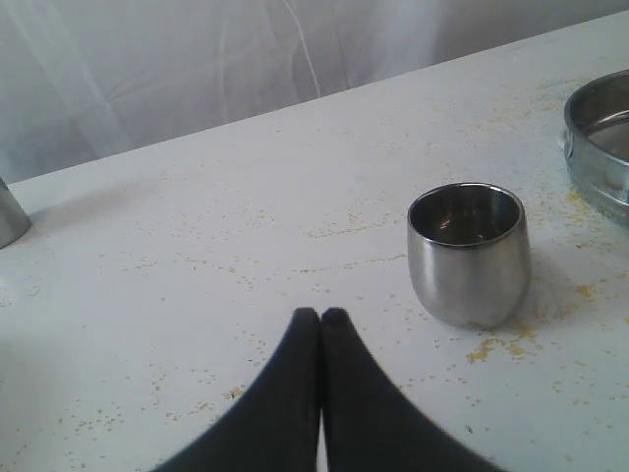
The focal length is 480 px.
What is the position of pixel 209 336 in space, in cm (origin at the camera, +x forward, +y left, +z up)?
(36.1, 7.7, -9.1)

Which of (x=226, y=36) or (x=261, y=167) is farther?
(x=226, y=36)

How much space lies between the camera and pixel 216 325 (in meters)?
0.369

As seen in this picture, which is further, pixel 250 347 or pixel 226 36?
pixel 226 36

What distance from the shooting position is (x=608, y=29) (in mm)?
673

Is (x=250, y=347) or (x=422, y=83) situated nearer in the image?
(x=250, y=347)

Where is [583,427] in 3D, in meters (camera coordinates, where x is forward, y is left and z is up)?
(0.249, -0.138, -0.109)

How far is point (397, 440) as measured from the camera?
0.215 ft

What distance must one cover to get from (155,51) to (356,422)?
76.6cm

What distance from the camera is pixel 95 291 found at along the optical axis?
1.451 feet

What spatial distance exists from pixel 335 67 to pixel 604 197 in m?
0.514

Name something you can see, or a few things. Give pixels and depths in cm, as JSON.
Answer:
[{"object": "cup", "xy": [469, 252], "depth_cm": 27.2}]

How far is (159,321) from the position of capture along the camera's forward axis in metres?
0.390

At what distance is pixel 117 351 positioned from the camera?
1.227 ft

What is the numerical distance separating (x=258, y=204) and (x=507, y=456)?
326 mm

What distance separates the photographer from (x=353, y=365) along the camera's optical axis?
88 mm

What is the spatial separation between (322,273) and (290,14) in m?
0.491

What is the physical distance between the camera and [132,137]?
2.643 feet
